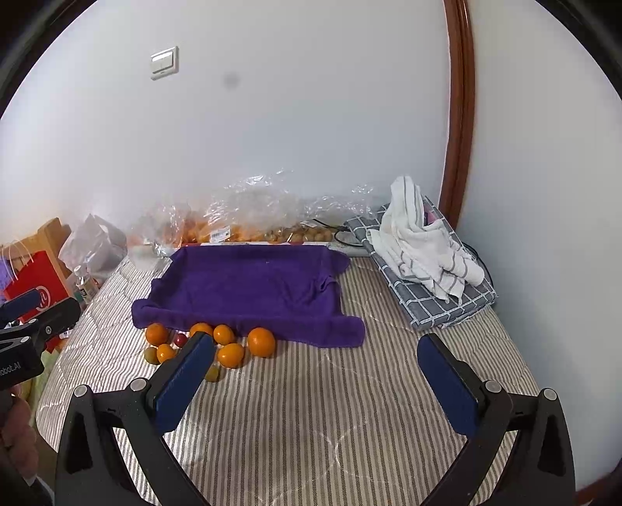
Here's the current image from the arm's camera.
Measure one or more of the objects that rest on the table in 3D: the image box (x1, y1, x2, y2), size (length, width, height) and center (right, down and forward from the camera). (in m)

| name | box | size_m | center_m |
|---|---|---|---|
| orange fruit | [217, 343, 245, 368] | [0.037, 0.027, 0.024] | [-0.109, 0.144, 0.298] |
| orange fruit | [247, 327, 276, 358] | [0.037, 0.029, 0.035] | [-0.068, 0.129, 0.312] |

